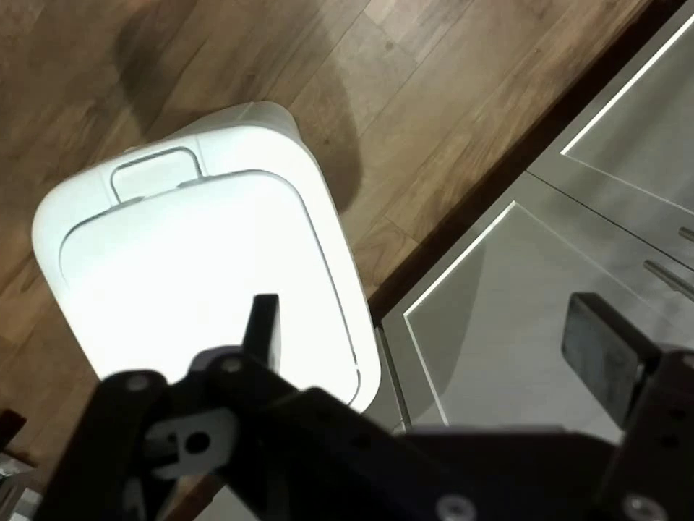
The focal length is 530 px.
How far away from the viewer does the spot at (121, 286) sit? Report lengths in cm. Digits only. 54.9
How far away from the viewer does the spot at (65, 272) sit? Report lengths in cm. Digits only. 54.0
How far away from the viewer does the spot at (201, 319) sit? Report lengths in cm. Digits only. 57.3
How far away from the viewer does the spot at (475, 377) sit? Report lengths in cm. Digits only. 77.9
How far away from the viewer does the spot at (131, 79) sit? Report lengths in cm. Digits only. 100.9
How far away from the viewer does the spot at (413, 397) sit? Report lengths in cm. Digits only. 87.2
